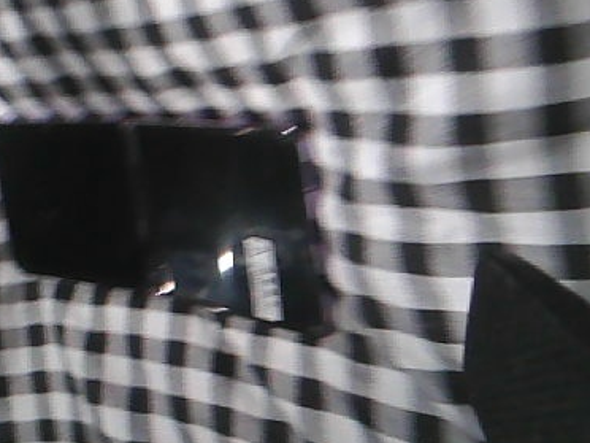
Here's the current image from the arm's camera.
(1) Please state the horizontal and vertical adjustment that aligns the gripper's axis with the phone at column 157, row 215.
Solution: 2.1 cm left, then 7.5 cm down
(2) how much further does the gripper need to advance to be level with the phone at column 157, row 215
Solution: 17.2 cm
